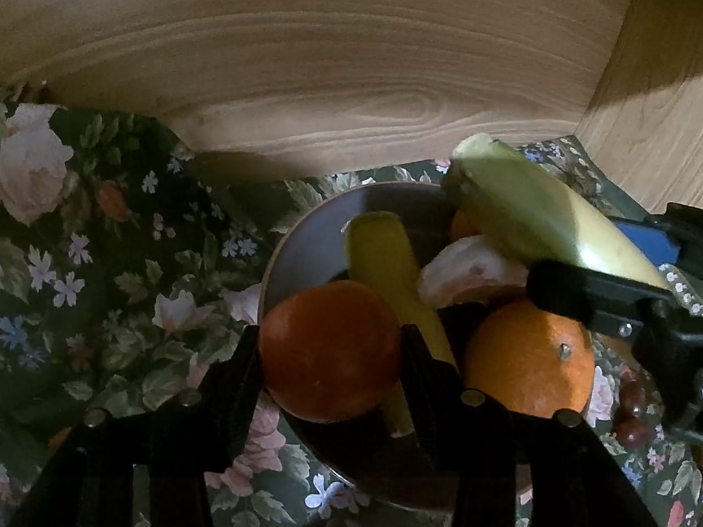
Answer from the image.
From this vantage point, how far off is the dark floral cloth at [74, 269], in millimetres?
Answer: 109 mm
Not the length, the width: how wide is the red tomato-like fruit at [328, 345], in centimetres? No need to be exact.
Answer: 4 cm
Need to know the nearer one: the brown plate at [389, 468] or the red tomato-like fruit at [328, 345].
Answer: the red tomato-like fruit
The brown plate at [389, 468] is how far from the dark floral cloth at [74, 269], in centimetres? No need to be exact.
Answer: 16 cm
